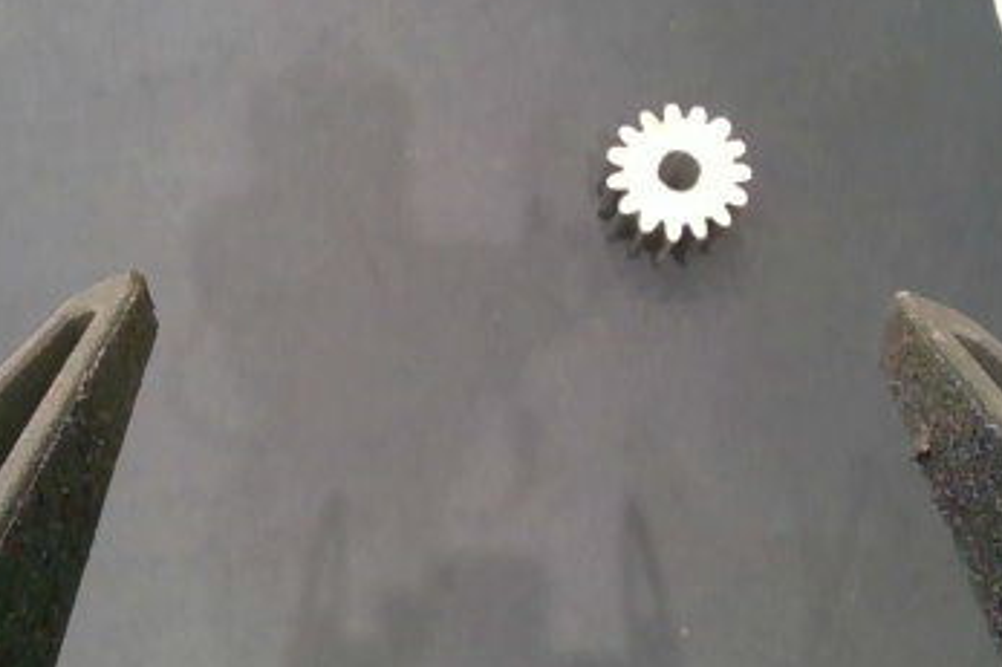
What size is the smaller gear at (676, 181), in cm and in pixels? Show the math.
Actual size ≈ 5.2 cm
Edges: (668, 256), (684, 113)
Apparent size = sqrt((684 - 668)^2 + (256 - 113)^2) = 144 px
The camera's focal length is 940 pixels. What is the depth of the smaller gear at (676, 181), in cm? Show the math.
Depth = focal length * actual size / apparent size = 940 * 5.2 / 144 = 33.9 cm
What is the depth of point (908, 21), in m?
0.374
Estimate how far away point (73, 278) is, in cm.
35.8
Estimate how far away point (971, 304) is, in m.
0.352
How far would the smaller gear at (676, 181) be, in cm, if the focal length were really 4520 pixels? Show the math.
Depth = focal length * actual size / apparent size = 4520 * 5.2 / 144 = 163.2 cm
